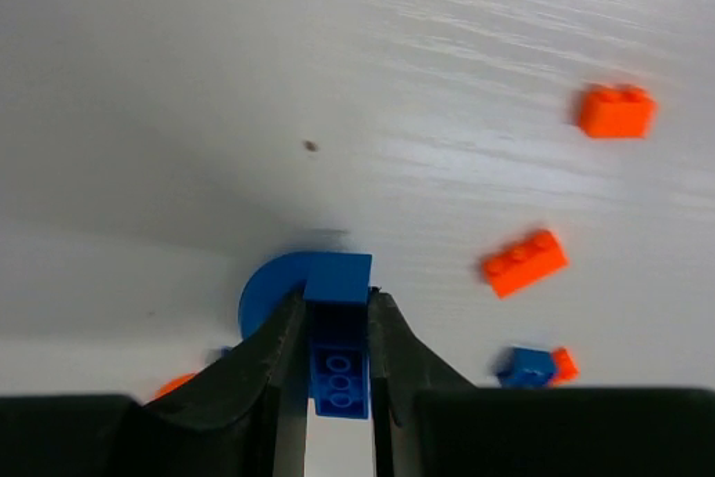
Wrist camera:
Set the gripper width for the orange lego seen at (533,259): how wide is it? Approx. 0.5 inches
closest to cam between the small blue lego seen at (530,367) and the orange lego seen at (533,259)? The orange lego
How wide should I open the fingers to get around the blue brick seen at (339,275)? Approx. 0.6 inches
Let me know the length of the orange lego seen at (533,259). Approx. 0.9 inches
